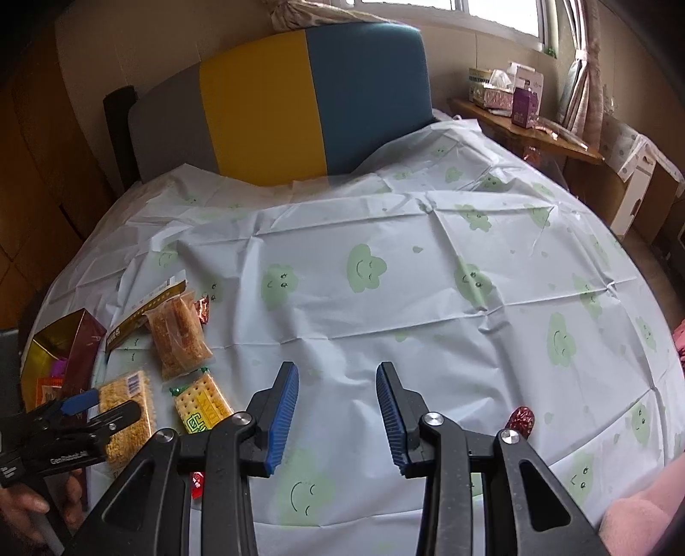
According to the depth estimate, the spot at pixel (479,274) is 26.3 cm from the camera.
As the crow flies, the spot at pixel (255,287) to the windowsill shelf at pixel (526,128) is 92.7 cm.
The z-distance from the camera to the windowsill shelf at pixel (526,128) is 54.2 cm.
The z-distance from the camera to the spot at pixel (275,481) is 16.4 cm.
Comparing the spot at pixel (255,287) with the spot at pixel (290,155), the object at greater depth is the spot at pixel (290,155).
